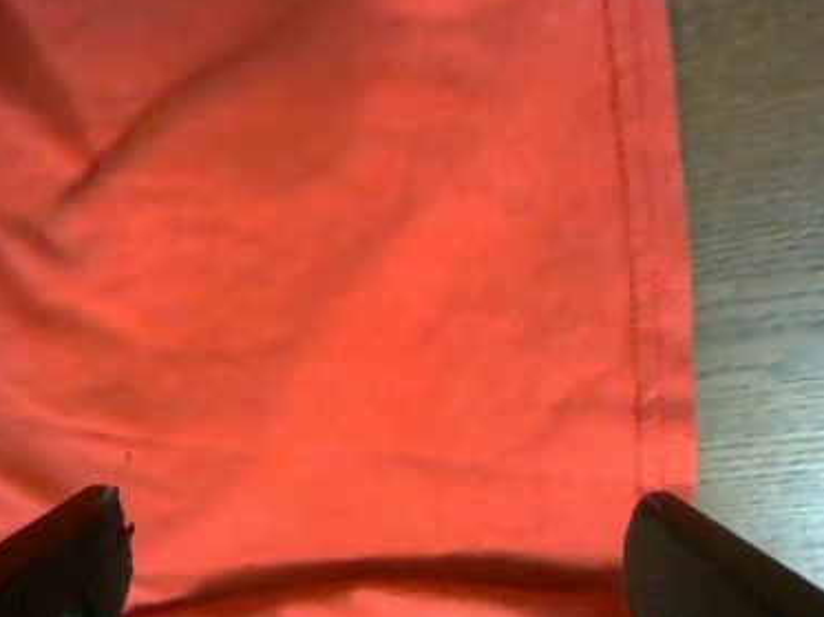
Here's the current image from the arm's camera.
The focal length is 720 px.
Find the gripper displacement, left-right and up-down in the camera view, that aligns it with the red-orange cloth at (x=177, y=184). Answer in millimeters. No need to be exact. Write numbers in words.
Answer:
fifty-seven millimetres to the left; six millimetres up
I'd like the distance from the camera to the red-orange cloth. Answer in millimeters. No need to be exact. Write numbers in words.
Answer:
two hundred five millimetres
